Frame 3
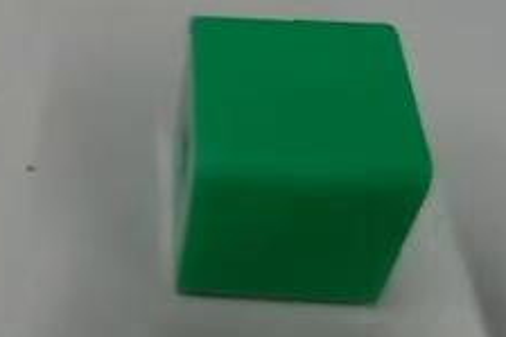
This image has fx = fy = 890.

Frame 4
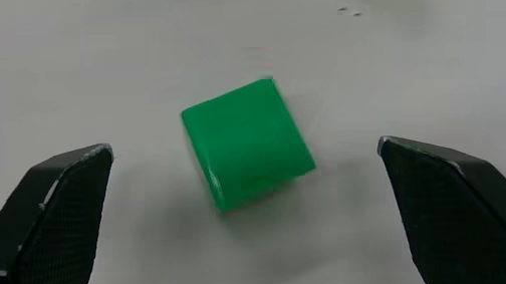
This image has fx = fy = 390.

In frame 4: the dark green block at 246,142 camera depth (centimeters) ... 11.0
